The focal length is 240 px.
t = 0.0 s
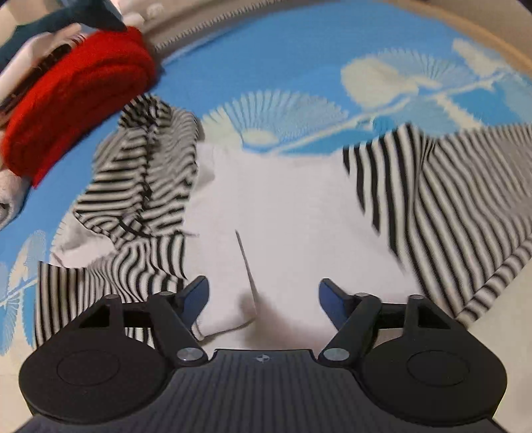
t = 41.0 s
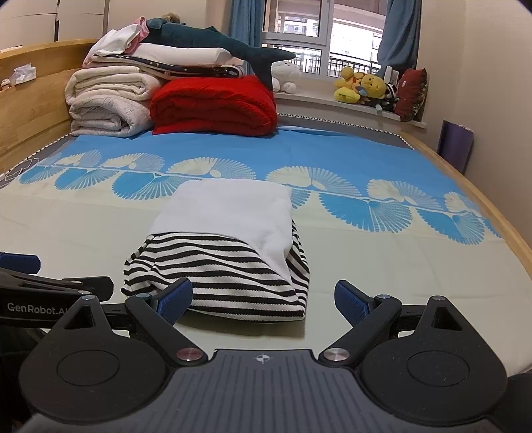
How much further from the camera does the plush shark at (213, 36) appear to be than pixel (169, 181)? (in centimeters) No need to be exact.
29 cm.
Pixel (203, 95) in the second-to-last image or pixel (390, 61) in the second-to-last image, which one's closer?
Pixel (390, 61) in the second-to-last image.
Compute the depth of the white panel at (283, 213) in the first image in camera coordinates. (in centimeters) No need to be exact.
25 cm.
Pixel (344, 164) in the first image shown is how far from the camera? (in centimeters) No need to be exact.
24 cm.
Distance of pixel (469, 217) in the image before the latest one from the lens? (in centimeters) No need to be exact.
18 cm.
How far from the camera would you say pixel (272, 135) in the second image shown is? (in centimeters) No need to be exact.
105 cm.
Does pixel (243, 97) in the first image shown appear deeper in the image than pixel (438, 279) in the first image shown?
Yep.
